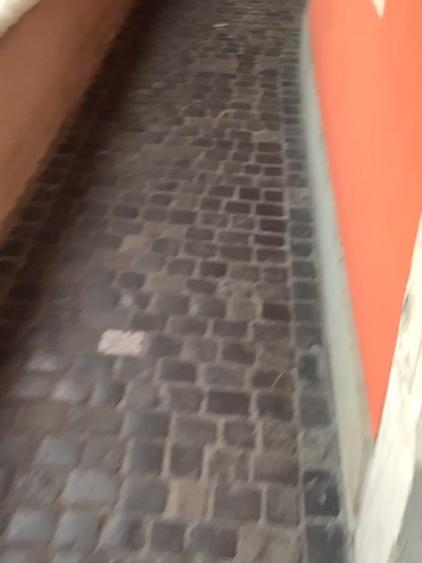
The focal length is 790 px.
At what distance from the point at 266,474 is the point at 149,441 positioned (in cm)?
28

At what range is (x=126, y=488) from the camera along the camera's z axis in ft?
5.69

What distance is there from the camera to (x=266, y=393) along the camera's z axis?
199 cm

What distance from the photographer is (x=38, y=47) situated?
275 cm

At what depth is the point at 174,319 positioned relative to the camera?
2.20 metres

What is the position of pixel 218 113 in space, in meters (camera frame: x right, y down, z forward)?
(0.03, -0.72, 3.34)

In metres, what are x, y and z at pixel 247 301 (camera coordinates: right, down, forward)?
(0.11, 0.06, 2.28)

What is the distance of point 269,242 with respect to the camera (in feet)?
8.29

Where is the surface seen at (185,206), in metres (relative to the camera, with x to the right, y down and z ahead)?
(-0.09, -0.26, 2.69)

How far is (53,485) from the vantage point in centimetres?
173

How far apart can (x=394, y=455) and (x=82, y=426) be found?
0.81 meters

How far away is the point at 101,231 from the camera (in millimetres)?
2548

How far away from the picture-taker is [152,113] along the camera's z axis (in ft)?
10.9

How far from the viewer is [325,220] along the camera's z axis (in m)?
2.30

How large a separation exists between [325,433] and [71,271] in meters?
0.93
